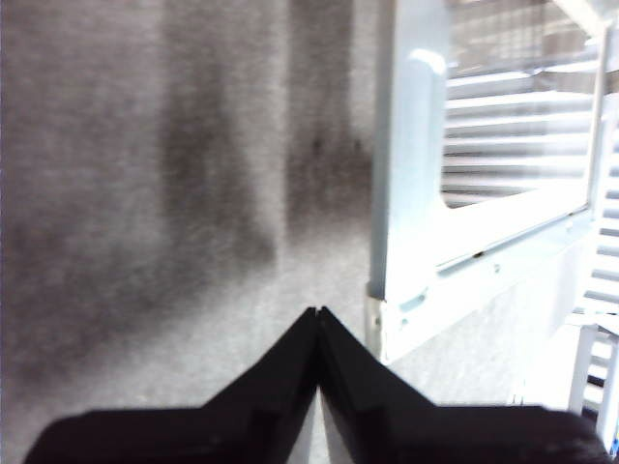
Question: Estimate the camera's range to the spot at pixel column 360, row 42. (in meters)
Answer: around 0.162 m

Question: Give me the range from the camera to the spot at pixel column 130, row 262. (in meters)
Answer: around 0.111 m

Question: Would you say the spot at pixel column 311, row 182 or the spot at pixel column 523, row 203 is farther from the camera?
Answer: the spot at pixel column 523, row 203

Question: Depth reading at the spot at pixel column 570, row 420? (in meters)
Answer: around 0.054 m

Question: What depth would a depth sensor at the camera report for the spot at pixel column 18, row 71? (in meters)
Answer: around 0.087 m

